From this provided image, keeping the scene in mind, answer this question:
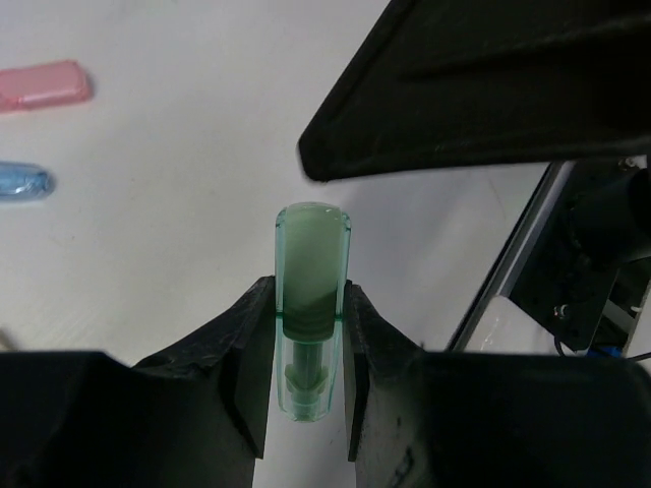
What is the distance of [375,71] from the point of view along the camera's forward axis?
98mm

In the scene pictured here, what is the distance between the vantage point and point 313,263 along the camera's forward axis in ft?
0.46

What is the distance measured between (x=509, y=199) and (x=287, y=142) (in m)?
0.19

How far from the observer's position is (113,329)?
9.18 inches

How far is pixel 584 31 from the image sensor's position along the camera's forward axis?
78 mm

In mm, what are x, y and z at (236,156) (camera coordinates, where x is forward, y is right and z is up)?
(285, -64, 66)

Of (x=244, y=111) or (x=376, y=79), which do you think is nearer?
(x=376, y=79)

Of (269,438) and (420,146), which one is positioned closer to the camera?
(420,146)

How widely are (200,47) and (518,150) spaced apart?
11.32 inches

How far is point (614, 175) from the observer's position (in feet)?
1.19

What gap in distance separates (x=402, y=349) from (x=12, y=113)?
0.971 ft

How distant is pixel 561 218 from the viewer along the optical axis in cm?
33.4

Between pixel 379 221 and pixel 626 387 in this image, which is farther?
pixel 379 221

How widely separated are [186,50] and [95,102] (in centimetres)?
7.8

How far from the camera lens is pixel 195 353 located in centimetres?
8.0

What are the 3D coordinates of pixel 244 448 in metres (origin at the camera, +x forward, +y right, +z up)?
(0.088, -0.018, -0.044)

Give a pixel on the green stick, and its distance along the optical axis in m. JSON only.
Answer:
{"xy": [311, 305], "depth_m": 0.142}

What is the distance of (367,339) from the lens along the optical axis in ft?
0.30

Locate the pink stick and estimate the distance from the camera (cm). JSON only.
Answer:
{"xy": [41, 84], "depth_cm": 25.5}
